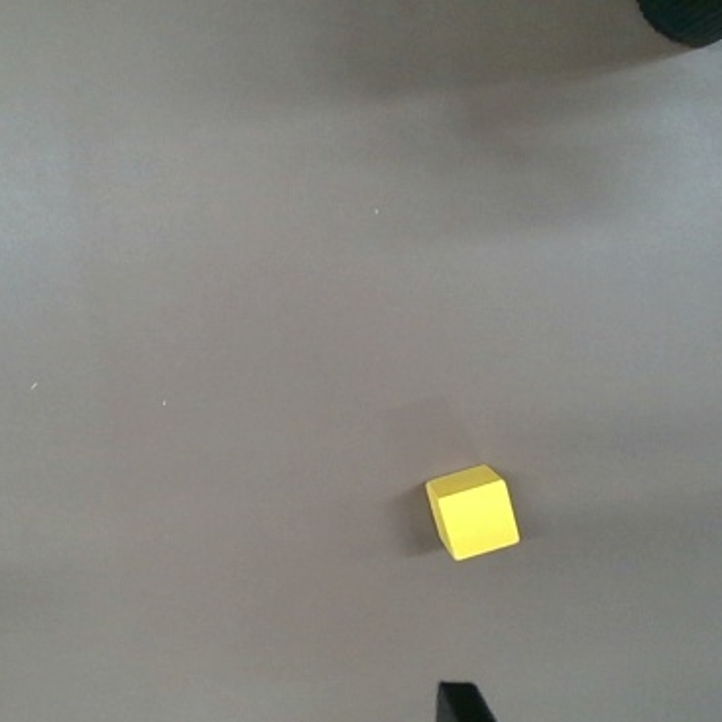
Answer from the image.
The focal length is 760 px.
> Hey, how wide's the yellow block seen at (473, 510)? (in centimeters) Return JSON.
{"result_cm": 5.6}
> What's the range from the camera to the yellow block seen at (473, 510)? (in centimeters) Return JSON.
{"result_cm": 54.6}
